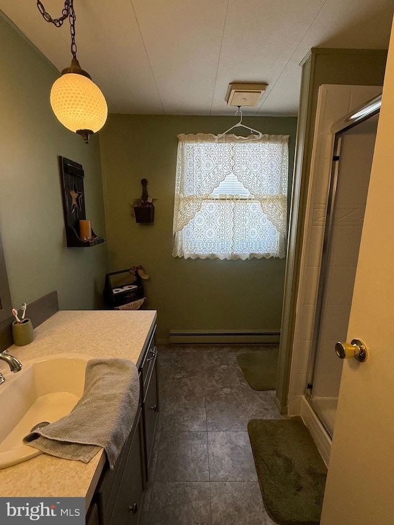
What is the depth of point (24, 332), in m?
1.10
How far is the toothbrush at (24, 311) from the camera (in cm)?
114.9
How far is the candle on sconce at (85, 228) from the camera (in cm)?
172.6
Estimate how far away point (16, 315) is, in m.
1.11
